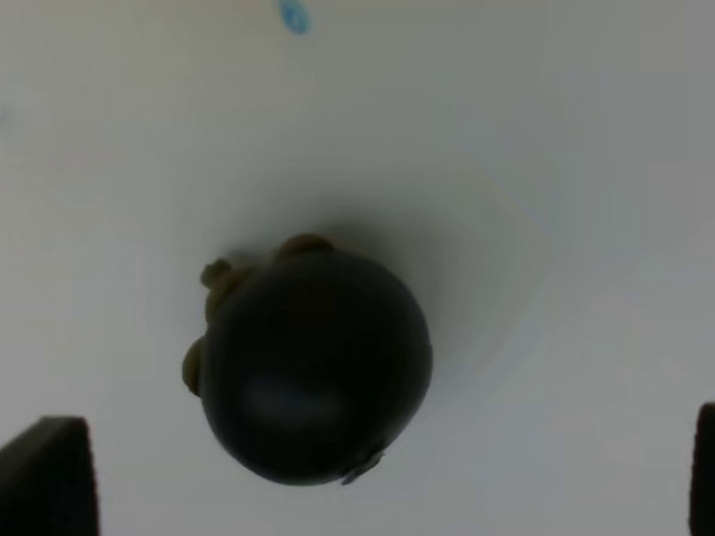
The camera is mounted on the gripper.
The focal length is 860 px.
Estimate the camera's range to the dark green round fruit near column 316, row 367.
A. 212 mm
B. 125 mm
A
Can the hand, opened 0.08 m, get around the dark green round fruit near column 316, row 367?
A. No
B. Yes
B
